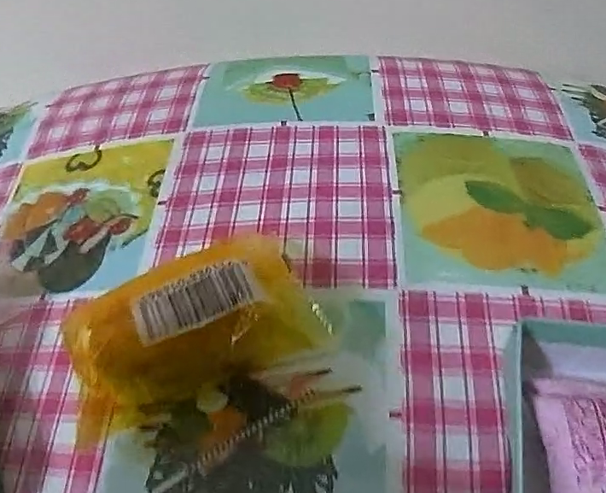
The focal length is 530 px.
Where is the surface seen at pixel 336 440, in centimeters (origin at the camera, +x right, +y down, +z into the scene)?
(1.4, 7.4, 19.2)

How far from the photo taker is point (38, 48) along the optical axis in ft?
1.212

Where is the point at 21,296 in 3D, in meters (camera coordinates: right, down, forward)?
(-0.154, 0.020, 0.262)

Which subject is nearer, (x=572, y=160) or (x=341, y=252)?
(x=341, y=252)

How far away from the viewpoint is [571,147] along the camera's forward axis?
300 mm

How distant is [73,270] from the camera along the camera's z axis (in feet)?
0.878

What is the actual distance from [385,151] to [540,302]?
122 mm

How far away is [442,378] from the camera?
20.7 cm

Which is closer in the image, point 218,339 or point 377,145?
point 218,339

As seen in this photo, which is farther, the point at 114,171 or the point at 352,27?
the point at 352,27

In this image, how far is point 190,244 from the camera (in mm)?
267

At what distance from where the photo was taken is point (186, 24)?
1.194 ft

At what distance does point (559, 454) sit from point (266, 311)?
0.116 metres

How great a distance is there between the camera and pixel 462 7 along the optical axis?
342 millimetres

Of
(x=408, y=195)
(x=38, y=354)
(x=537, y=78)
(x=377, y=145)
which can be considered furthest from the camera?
(x=537, y=78)

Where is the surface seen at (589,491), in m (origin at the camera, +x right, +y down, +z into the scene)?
(0.093, 0.070, 0.135)

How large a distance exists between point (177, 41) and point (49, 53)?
106 mm

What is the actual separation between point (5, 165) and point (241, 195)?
0.638 ft

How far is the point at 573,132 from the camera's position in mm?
311

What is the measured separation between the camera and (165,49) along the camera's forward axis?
37.6 cm

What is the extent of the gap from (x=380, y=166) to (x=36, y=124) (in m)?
0.258

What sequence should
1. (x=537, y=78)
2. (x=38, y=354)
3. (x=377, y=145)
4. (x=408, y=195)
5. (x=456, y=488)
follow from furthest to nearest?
(x=537, y=78), (x=377, y=145), (x=408, y=195), (x=38, y=354), (x=456, y=488)

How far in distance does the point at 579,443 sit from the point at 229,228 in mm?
192
